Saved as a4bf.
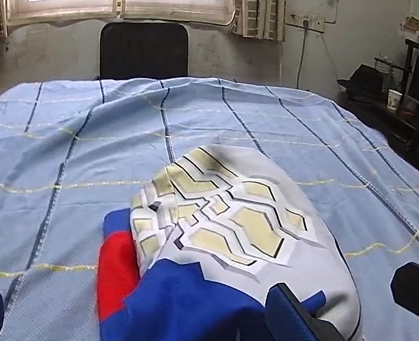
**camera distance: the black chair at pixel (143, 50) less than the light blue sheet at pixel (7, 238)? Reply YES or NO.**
NO.

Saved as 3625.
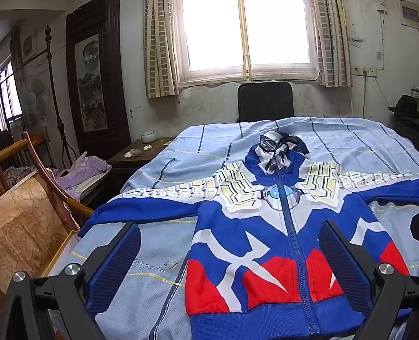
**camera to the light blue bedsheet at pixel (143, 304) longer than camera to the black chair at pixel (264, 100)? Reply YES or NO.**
NO.

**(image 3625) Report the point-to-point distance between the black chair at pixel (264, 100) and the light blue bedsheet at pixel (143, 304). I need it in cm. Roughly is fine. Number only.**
158

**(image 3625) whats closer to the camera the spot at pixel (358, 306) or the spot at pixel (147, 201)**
spot at pixel (358, 306)

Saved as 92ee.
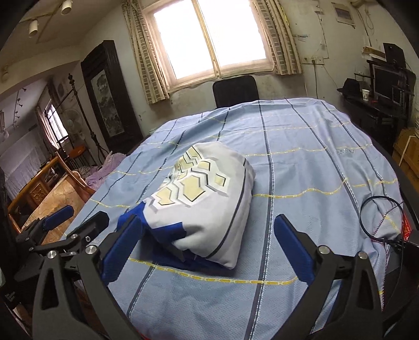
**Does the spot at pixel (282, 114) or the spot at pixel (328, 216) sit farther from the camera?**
spot at pixel (282, 114)

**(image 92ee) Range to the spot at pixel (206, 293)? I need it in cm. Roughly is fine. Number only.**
17

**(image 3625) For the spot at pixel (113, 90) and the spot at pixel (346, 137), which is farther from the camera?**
spot at pixel (113, 90)

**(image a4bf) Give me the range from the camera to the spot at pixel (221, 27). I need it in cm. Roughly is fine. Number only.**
155

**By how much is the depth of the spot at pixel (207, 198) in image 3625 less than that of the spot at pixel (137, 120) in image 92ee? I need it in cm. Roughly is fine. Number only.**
138

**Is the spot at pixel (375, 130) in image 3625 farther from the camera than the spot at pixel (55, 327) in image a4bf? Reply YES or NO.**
YES.

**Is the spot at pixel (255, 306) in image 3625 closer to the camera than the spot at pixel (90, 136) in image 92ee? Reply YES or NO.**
YES.

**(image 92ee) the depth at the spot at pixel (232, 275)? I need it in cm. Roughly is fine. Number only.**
18

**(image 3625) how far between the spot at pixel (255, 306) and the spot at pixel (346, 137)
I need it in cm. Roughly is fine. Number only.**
74

